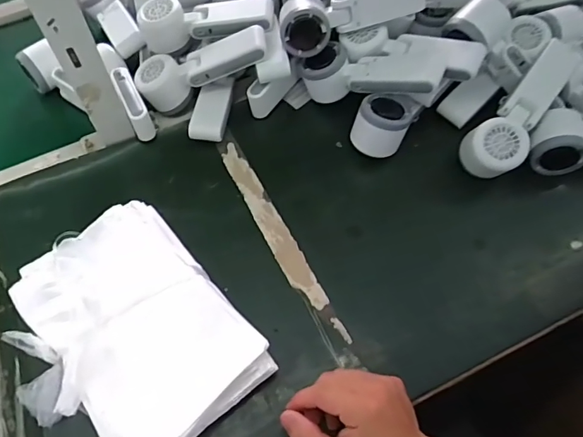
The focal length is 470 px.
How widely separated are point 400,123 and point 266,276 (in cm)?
22.3

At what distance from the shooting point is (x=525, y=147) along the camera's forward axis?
49.3 cm

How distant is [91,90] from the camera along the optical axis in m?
0.49

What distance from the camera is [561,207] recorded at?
543 millimetres

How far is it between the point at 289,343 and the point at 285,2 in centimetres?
40.0

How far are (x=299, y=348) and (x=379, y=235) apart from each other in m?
0.16

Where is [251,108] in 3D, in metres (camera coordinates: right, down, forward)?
(-0.050, -0.136, 0.583)

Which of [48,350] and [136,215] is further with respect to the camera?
[136,215]

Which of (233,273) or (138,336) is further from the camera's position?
(233,273)

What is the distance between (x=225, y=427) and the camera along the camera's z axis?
418 mm

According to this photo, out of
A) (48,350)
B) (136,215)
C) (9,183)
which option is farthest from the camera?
(9,183)

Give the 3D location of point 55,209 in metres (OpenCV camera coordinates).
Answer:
(-0.266, -0.010, 0.514)

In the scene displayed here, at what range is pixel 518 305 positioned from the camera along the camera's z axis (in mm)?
482

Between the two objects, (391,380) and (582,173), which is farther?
(582,173)

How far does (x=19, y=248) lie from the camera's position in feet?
1.62

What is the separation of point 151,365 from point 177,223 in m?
0.17

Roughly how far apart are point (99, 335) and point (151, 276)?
2.83 inches

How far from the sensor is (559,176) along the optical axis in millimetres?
550

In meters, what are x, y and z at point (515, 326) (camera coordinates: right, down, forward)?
(0.217, 0.105, 0.473)

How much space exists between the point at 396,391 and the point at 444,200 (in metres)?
0.24

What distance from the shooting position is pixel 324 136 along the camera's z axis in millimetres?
590

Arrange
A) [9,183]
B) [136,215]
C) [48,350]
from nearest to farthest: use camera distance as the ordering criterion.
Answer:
[48,350] → [136,215] → [9,183]

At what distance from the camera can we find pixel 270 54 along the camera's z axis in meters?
0.55
